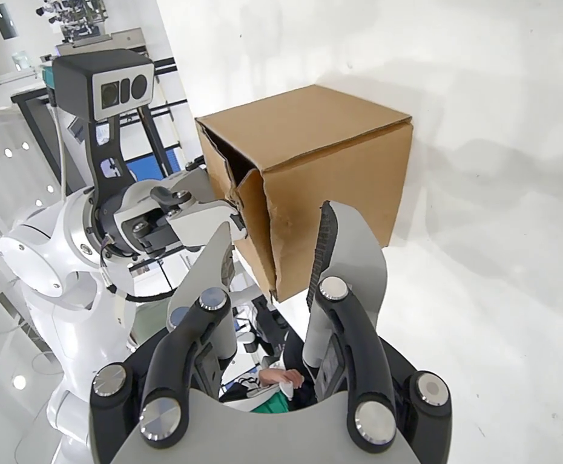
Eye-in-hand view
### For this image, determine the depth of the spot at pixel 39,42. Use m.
4.157 m

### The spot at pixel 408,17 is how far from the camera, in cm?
10.8 cm

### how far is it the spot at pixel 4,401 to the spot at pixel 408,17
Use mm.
5753 mm

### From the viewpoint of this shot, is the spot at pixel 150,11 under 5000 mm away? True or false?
true

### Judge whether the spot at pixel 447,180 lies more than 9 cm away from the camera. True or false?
true

